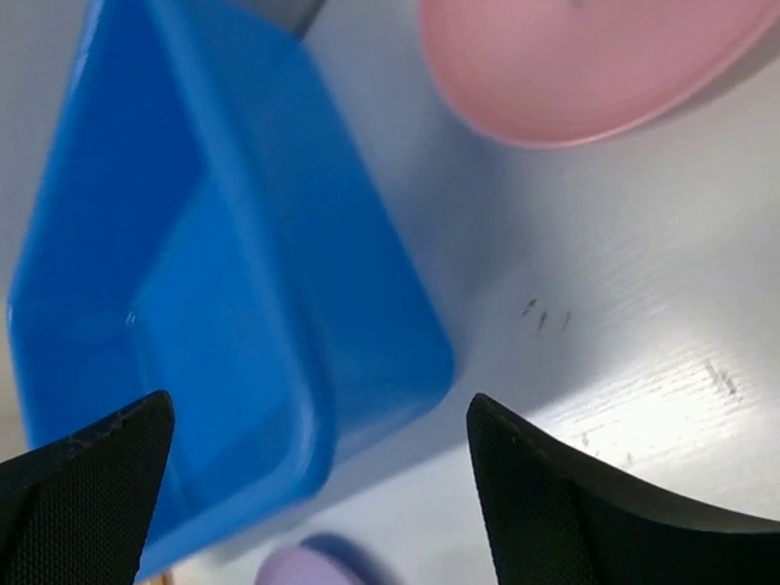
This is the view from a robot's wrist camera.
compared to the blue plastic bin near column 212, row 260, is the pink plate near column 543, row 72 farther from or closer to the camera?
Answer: closer
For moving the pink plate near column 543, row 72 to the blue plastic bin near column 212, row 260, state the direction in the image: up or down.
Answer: down
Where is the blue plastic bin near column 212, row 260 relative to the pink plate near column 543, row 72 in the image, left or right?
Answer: left
